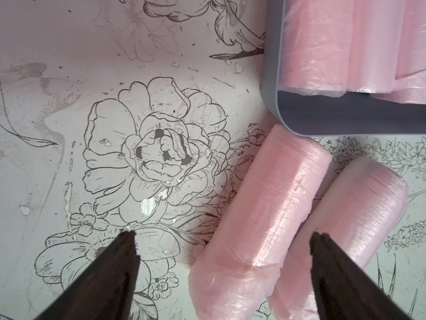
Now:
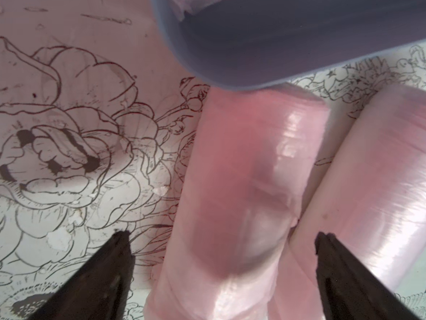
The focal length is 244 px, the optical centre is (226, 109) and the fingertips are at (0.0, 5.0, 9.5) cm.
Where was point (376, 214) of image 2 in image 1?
[348, 226]
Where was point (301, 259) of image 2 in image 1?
[298, 256]
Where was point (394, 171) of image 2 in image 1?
[360, 202]
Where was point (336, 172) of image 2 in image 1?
[325, 202]
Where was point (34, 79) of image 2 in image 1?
[177, 102]
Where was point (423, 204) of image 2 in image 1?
[374, 223]
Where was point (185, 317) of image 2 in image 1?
[236, 261]
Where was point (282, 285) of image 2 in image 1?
[283, 275]
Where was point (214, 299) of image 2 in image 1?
[259, 249]
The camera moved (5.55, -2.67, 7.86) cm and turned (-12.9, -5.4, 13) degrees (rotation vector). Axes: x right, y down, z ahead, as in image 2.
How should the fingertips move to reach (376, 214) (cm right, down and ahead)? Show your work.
Same point in image 1: (348, 226)
Lens distortion: small
With the camera's turn undone = (348, 226) rotated by (12.9, 5.4, -13) degrees = (386, 137)
Shift in y = 137 - 214 = -77 px
Pixels from centre = 137 - 109 = 28 px
Depth = (focal length × move down - pixels from centre × move ahead) / shift = (244 × (-2.67) - 28 × 7.86) / (-77) = (-651.48 - 220.08) / (-77) = -871.56 / (-77) = 11.3 cm
Right of the camera ≈ 7.0 cm
Down from the camera ≈ 4.6 cm
Offset = (right, down, depth) - fingertips = (7.0, 4.6, 11.3) - (0.0, 5.0, 9.5) = (7.0, -0.4, 1.8) cm
If I closed now, would that point be between the fingertips? no
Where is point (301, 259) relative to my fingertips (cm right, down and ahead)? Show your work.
Same point in image 1: (298, 256)
Lens distortion: small
With the camera's turn undone = (298, 256) rotated by (12.9, 5.4, -13) degrees = (339, 173)
Shift in y = 173 - 259 = -86 px
Pixels from centre = 173 - 109 = 64 px
Depth = (focal length × move down - pixels from centre × move ahead) / shift = (244 × (-2.67) - 64 × 7.86) / (-86) = (-651.48 - 503.04) / (-86) = -1154.52 / (-86) = 13.4 cm
Right of the camera ≈ 4.1 cm
Down from the camera ≈ 7.7 cm
Offset = (right, down, depth) - fingertips = (4.1, 7.7, 13.4) - (0.0, 5.0, 9.5) = (4.1, 2.7, 3.9) cm
If I closed now, would that point be between the fingertips? no
